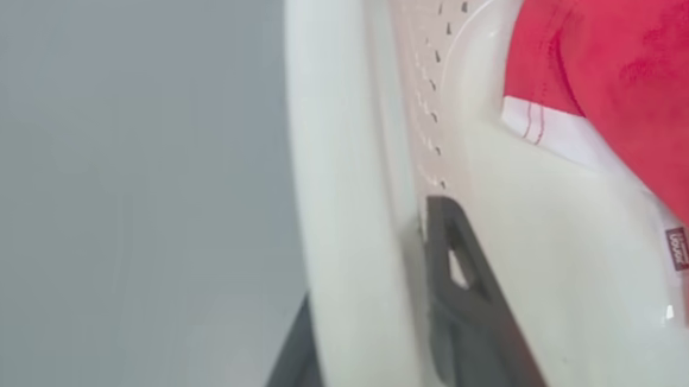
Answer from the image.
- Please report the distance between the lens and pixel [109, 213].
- 0.322 m.
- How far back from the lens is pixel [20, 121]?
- 0.340 m.
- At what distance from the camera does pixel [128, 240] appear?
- 0.315 m.
